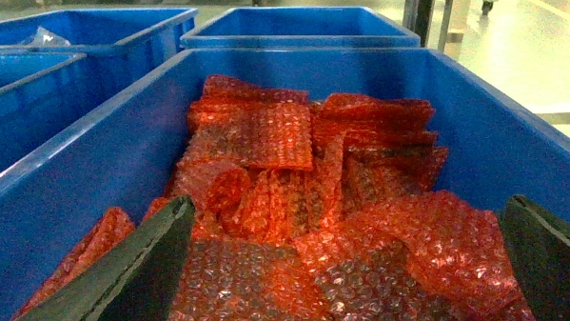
Gripper-to-large blue bin seen at (38, 212) alignment offset, please. Answer: 0.168 metres to the left, 0.087 metres down
How far forward along the gripper's axis does the large blue bin seen at (38, 212) sit relative to the gripper's fingertips? Answer: 0.086 metres
